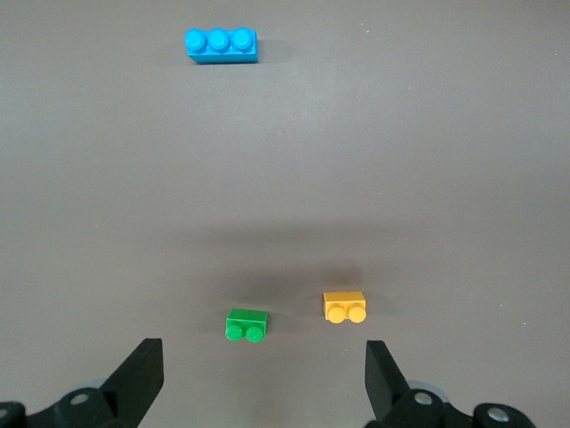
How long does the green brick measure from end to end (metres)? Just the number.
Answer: 0.062
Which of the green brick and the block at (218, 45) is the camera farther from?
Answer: green brick
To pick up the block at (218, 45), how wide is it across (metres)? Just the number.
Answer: 0.048
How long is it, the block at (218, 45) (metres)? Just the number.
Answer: 0.093
